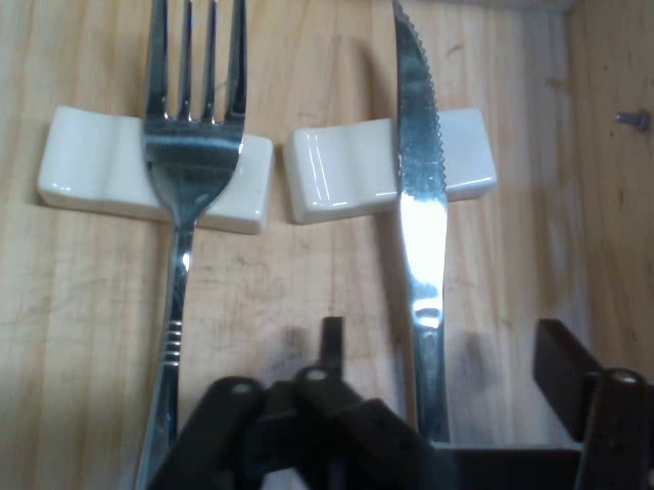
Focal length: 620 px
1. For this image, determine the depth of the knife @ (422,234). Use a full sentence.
The camera is separated from the knife @ (422,234) by 22.2 centimeters.
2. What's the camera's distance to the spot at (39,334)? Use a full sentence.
In this image, the depth of the spot at (39,334) is roughly 20.5 centimeters.
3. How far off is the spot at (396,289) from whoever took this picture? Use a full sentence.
From where the picture was taken, the spot at (396,289) is about 22.6 centimeters away.
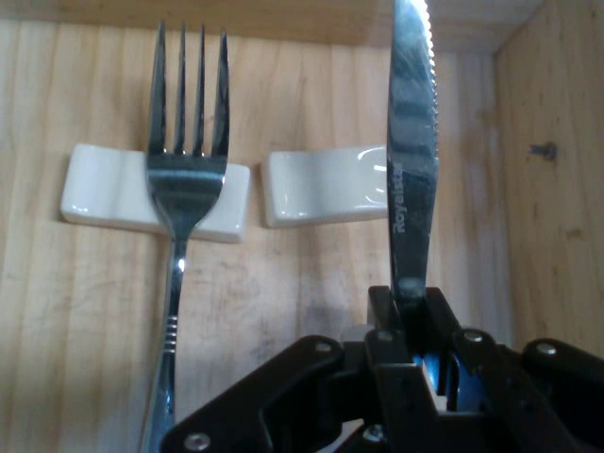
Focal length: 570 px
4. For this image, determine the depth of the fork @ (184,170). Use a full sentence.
The camera is separated from the fork @ (184,170) by 23.2 centimeters.
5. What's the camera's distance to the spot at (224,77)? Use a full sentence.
In this image, the depth of the spot at (224,77) is roughly 24.4 centimeters.
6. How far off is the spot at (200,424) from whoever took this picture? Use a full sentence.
From where the picture was taken, the spot at (200,424) is about 10.7 centimeters away.
